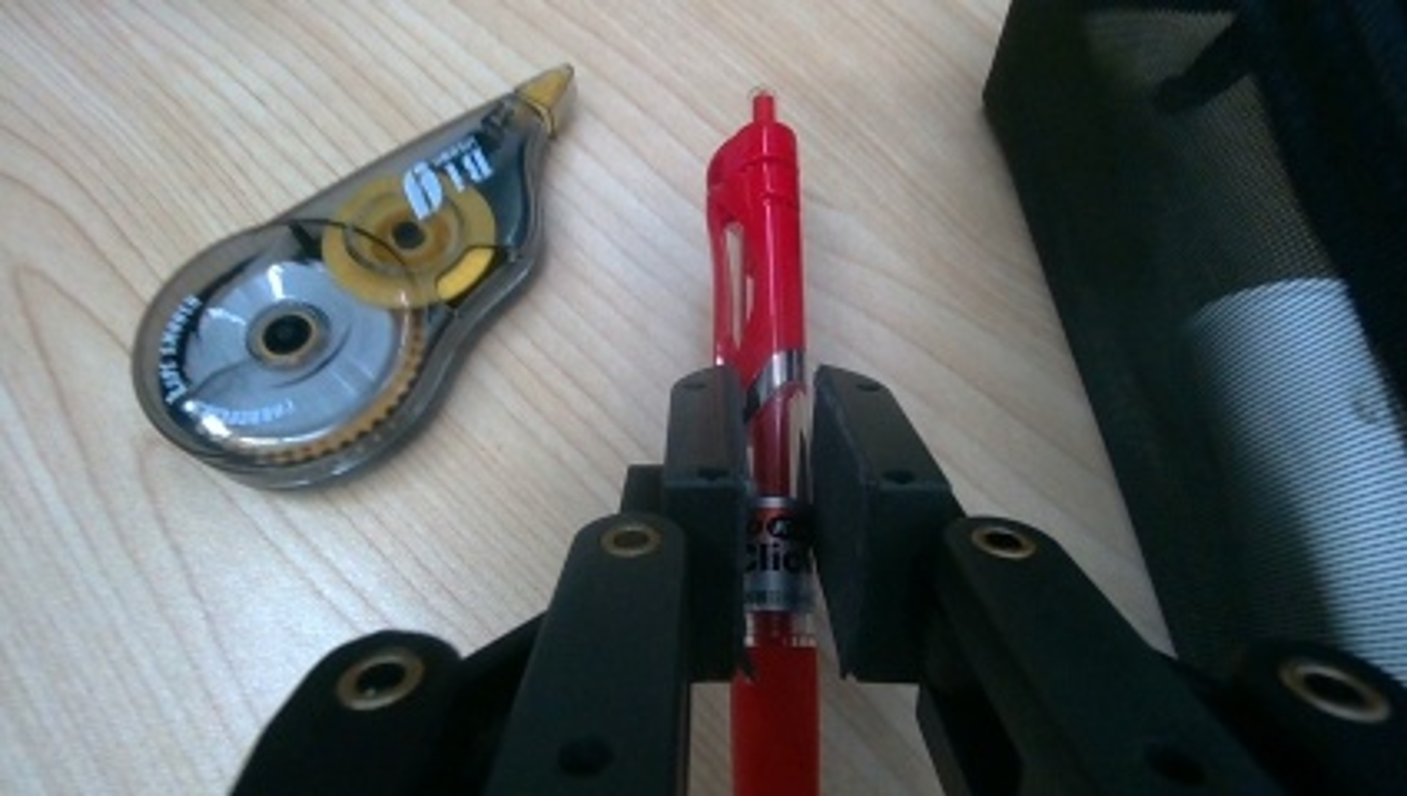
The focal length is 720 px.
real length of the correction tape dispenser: 7.1 cm
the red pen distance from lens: 11.2 cm
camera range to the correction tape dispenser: 12.4 cm
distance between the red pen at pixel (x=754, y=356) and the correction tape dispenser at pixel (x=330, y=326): 7.4 cm
